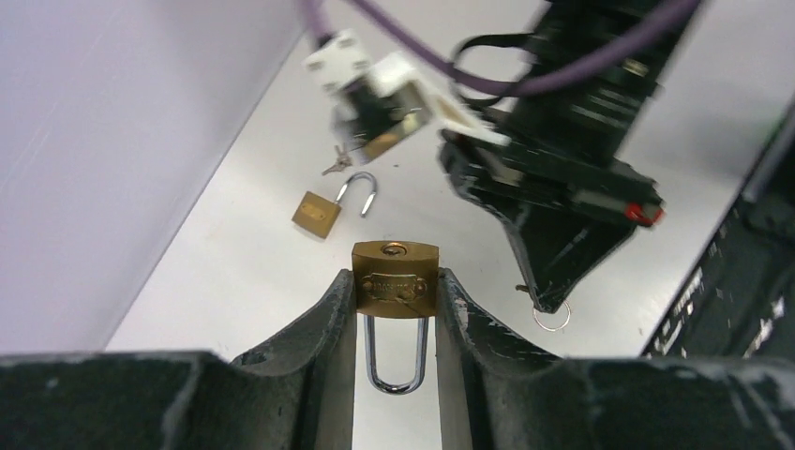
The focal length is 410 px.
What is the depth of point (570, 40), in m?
0.17
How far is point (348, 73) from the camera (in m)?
0.15
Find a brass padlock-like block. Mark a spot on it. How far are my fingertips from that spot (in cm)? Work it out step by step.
Where the fingertips would meet: pixel (398, 277), depth ≈ 14.9 cm
Brass padlock-like block: pixel (396, 266), depth ≈ 13.6 cm
Ahead = object depth − fingertip depth = 13.6 − 14.9 = -1.3 cm
Right of the fingertips ≈ -0.1 cm
Down from the fingertips ≈ -0.5 cm
Total distance = √(ahead² + right² + down²) = √((-1.3)² + (-0.1)² + (-0.5)²) = 1.4 cm
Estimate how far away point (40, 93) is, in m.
0.54
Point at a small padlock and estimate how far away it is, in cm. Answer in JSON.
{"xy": [319, 211], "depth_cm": 57.9}
